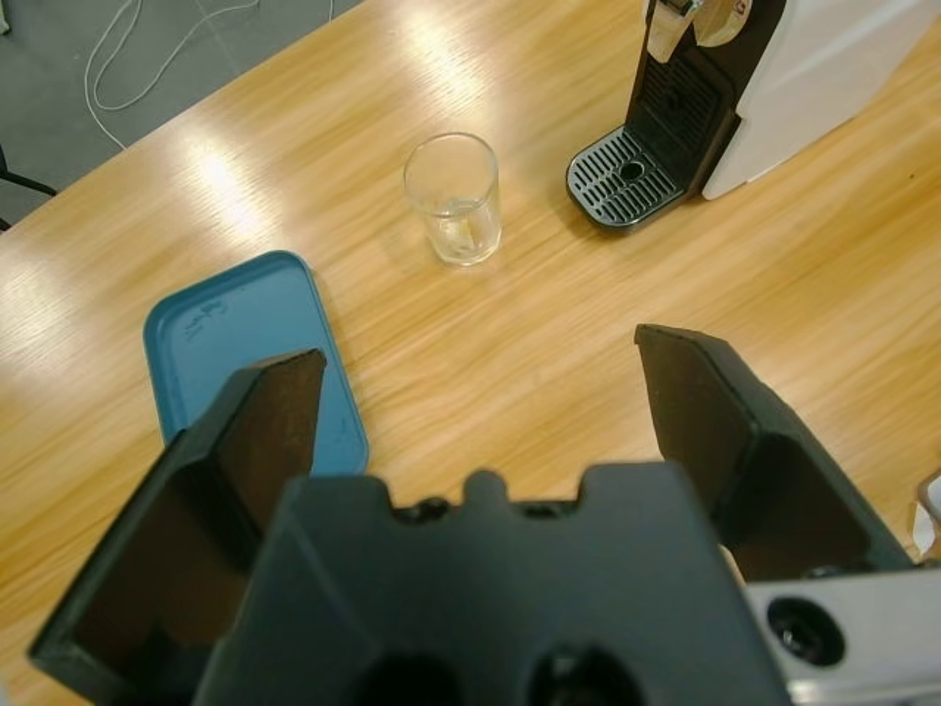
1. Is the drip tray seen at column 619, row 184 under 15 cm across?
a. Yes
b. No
a
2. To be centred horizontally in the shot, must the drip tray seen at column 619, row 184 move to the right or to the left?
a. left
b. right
a
